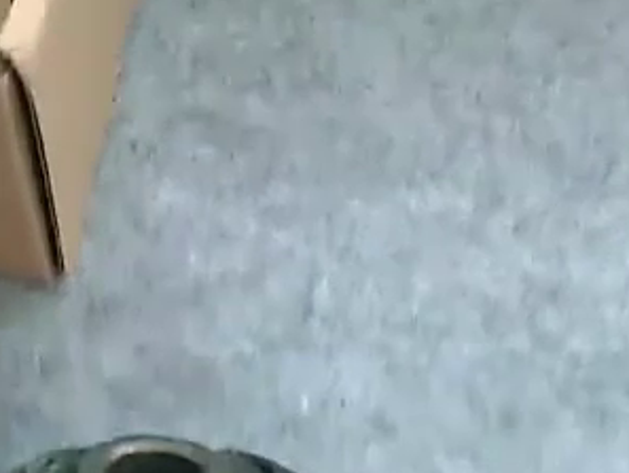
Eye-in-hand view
Guess how far pixel (259, 13) is from the lens. (Unit: cm) 26.3
Checking: how far is pixel (291, 179) from my camera right now in cm? 23.0
How far back from the lens is pixel (401, 261) in cm? 22.0
How much is the distance from pixel (358, 416) to pixel (308, 395) in cm? 1.1
